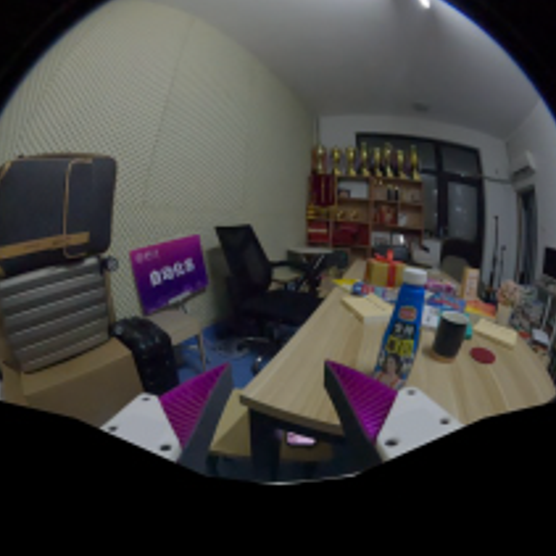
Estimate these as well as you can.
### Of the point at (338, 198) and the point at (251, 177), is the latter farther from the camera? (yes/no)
No

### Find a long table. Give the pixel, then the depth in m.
(341, 351), 0.50 metres

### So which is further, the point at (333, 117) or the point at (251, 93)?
point at (333, 117)

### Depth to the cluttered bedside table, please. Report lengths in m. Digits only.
No cluttered bedside table in view

